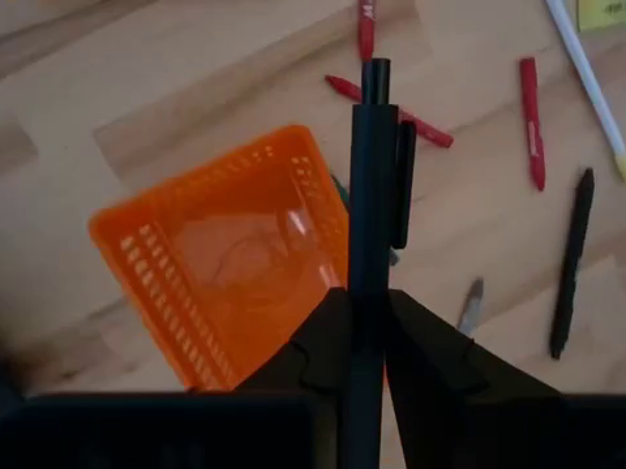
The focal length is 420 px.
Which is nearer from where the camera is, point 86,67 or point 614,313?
point 86,67

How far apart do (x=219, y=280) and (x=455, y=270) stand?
0.160 m

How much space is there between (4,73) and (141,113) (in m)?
0.069

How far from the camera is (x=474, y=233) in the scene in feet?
0.942

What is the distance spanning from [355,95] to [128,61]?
128 millimetres

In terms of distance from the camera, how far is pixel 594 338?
32.2 centimetres

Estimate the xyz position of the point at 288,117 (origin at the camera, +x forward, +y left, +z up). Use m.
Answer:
(0.253, 0.014, 0.069)

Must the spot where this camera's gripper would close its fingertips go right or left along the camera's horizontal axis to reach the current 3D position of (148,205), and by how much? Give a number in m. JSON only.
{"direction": "left", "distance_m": 0.096}

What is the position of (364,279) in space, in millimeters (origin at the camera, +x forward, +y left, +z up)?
(97, -12, -10)

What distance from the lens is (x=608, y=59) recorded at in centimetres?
27.2

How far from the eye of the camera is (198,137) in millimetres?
249

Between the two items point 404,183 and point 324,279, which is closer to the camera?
point 404,183

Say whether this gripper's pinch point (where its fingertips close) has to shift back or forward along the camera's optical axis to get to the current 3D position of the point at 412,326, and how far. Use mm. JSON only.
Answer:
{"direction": "back", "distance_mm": 29}

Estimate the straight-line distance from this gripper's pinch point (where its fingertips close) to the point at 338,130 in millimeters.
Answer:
171

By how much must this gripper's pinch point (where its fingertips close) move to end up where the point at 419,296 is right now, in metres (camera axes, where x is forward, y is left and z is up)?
(0.183, -0.059, -0.023)

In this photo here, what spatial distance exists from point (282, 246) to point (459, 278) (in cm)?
12.7

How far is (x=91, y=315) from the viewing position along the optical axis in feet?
0.866

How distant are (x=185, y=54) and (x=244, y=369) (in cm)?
19.7

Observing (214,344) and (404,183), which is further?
(214,344)

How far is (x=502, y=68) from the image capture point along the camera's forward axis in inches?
10.37

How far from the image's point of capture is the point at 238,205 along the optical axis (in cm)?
25.8

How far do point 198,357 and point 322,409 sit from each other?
0.698ft

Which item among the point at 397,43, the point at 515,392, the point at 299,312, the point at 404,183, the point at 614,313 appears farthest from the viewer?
the point at 614,313

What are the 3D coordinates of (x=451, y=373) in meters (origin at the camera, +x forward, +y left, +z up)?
(0.063, -0.021, -0.021)

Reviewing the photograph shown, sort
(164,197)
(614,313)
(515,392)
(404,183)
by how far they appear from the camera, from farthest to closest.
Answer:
(614,313)
(164,197)
(404,183)
(515,392)

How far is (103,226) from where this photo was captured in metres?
0.199

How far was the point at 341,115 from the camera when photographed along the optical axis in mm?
257
